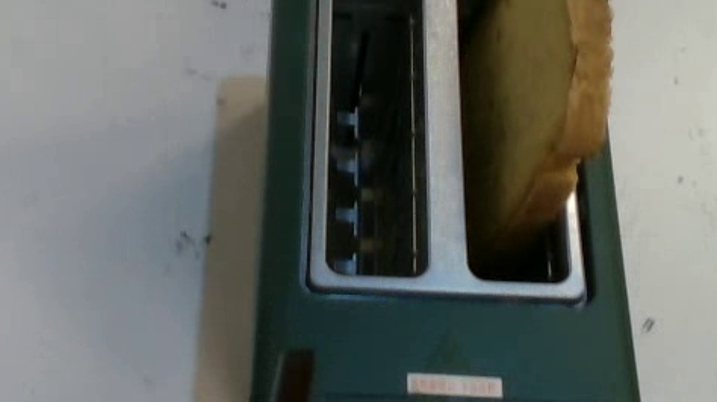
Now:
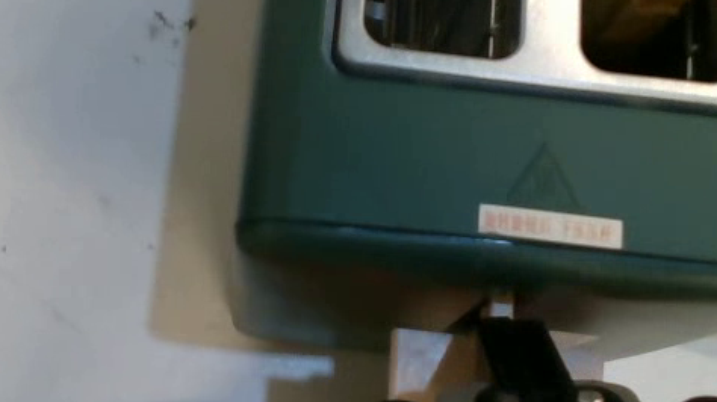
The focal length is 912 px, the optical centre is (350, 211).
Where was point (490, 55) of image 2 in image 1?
[413, 270]
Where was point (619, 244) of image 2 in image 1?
[500, 394]
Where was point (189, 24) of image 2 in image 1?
[207, 240]
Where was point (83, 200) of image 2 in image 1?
[131, 383]
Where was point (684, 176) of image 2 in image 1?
[542, 345]
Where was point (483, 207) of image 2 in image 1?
[409, 375]
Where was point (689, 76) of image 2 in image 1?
[547, 276]
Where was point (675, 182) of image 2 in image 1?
[536, 350]
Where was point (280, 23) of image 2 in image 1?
[273, 263]
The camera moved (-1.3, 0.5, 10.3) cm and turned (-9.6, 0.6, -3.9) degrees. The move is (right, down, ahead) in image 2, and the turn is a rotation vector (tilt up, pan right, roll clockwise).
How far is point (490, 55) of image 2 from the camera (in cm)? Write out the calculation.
Match in image 1: (413, 270)
Lens distortion: small
With the camera's turn undone = (413, 270) rotated by (9.6, -0.6, 3.9) degrees = (405, 121)
Parallax in x = 405 − 490 = -85 px
Pixels from centre = 405 − 350 = 55 px
Depth = (focal length × move right − pixels from centre × move ahead) / parallax = (912 × (-1.3) − 55 × 10.3) / (-85) = (-1185.6 − 566.5) / (-85) = -1752.1 / (-85) = 20.6 cm
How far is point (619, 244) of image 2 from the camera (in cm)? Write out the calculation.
Match in image 1: (500, 394)
Lens distortion: small
With the camera's turn undone = (500, 394) rotated by (9.6, -0.6, 3.9) degrees = (480, 248)
Parallax in x = 480 − 619 = -139 px
Pixels from centre = 480 − 350 = 130 px
Depth = (focal length × move right − pixels from centre × move ahead) / parallax = (912 × (-1.3) − 130 × 10.3) / (-139) = (-1185.6 − 1339) / (-139) = -2524.6 / (-139) = 18.2 cm
